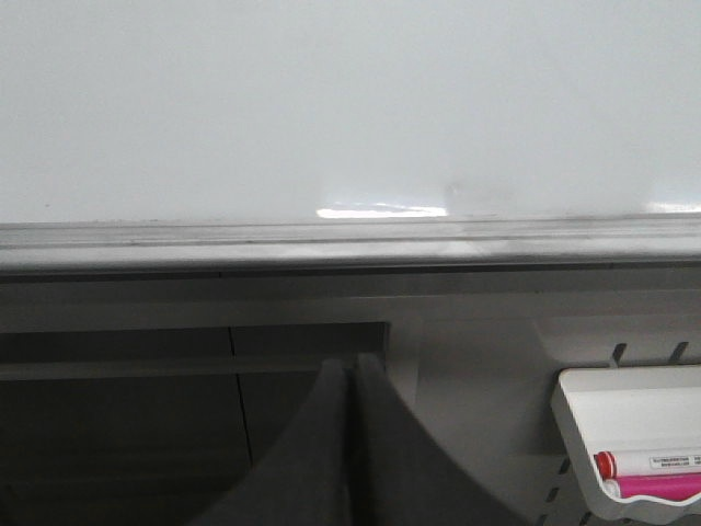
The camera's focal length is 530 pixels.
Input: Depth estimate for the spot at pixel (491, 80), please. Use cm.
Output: 23.5 cm
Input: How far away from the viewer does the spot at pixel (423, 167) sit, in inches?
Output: 9.4 in
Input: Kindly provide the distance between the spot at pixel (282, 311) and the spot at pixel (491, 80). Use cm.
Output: 14.8 cm
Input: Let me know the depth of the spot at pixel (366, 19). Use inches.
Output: 9.0 in
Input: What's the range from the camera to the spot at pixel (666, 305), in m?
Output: 0.290 m
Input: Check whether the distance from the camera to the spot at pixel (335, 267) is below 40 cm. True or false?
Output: true
